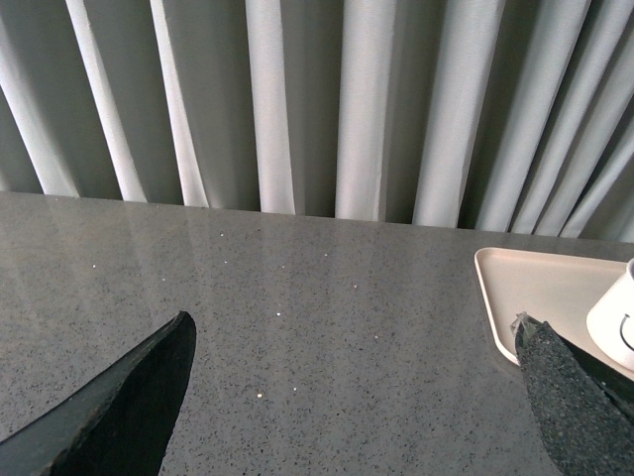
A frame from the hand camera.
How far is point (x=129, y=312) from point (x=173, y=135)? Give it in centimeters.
Approximately 29.5 centimetres
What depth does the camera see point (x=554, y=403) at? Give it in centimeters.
Approximately 8.4 centimetres
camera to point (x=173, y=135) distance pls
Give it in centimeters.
Approximately 61.8 centimetres
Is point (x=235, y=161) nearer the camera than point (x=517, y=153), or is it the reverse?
Point (x=517, y=153)
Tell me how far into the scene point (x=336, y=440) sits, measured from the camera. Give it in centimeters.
Approximately 33.0 centimetres
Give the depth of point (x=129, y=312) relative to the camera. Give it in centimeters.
Approximately 46.4 centimetres
